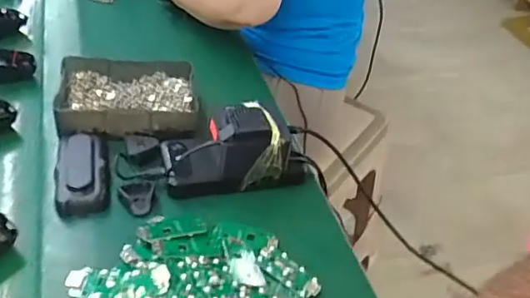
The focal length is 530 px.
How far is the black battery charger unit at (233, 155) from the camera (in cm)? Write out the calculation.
Edges: (162, 160), (291, 140)
Actual size ≈ 14.0 cm
Size in the image = √((291 - 162)² + (160 - 140)²) = 131 px
Depth = focal length · actual size / size in the image = 530 · 14.0 / 131 = 56.6 cm
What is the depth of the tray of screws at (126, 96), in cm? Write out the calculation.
Edges: (53, 100), (199, 102)
Actual size ≈ 17.7 cm
Size in the image = √((199 - 53)² + (102 - 100)²) = 146 px
Depth = focal length · actual size / size in the image = 530 · 17.7 / 146 = 64.3 cm
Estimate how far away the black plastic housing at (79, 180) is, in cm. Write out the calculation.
Edges: (82, 133), (82, 216)
Actual size ≈ 8.7 cm
Size in the image = 216 - 133 = 83 px
Depth = focal length · actual size / size in the image = 530 · 8.7 / 83 = 55.6 cm
